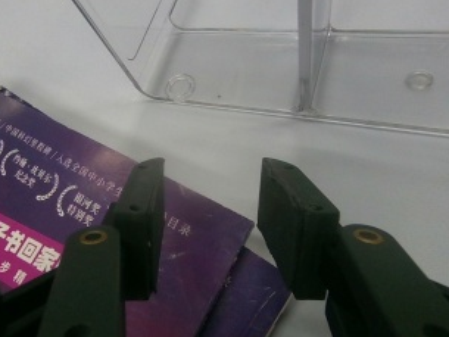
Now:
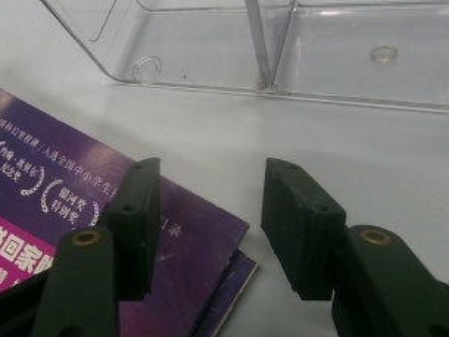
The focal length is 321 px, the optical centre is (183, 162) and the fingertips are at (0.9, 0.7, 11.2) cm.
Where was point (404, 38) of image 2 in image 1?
[439, 67]
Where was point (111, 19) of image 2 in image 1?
[147, 37]
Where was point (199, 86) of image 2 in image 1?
[234, 106]
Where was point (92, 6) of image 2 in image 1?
[130, 23]
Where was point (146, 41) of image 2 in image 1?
[178, 60]
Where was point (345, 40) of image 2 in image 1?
[380, 66]
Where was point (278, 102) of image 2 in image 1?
[315, 125]
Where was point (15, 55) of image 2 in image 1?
[42, 68]
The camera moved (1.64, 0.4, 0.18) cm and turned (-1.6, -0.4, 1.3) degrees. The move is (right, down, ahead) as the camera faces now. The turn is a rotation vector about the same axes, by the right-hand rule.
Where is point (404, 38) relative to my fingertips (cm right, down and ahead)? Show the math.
Same point in image 1: (439, 67)
Lens distortion: small
Corrected for the turn = (439, 67) rotated by (1.6, 0.4, -1.3) degrees = (443, 51)
Disparity in x = 443 - 404 = 39 px
Pixels from centre = 443 - 183 = 260 px
Depth = (focal length · move right - pixels from centre · move ahead) / disparity = (321 · 1.64 - 260 · 0.18) / 39 = (526.44 - 46.8) / 39 = 479.64 / 39 = 12.3 cm
Right of the camera = (x - centre x) · depth / focal length = (404 - 183) · 12.3 / 321 = 8.5 cm
Down from the camera = (y - centre y) · depth / focal length = (38 - 162) · 12.3 / 321 = -4.8 cm
Offset = (right, down, depth) - fingertips = (8.5, -4.8, 12.3) - (0.9, 0.7, 11.2) = (7.6, -5.5, 1.1) cm
If I closed now, would that point be between the fingertips? no
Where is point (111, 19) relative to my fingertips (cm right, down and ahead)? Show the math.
Same point in image 1: (147, 37)
Lens distortion: small
Corrected for the turn = (147, 37) rotated by (1.6, 0.4, -1.3) degrees = (146, 28)
Disparity in x = 146 - 111 = 35 px
Pixels from centre = 146 - 183 = -37 px
Depth = (focal length · move right - pixels from centre · move ahead) / disparity = (321 · 1.64 - (-37) · 0.18) / 35 = (526.44 - (-6.66)) / 35 = 533.1 / 35 = 15.2 cm
Right of the camera = (x - centre x) · depth / focal length = (111 - 183) · 15.2 / 321 = -3.4 cm
Down from the camera = (y - centre y) · depth / focal length = (19 - 162) · 15.2 / 321 = -6.8 cm
Offset = (right, down, depth) - fingertips = (-3.4, -6.8, 15.2) - (0.9, 0.7, 11.2) = (-4.3, -7.5, 4.0) cm
If I closed now, would that point be between the fingertips? no
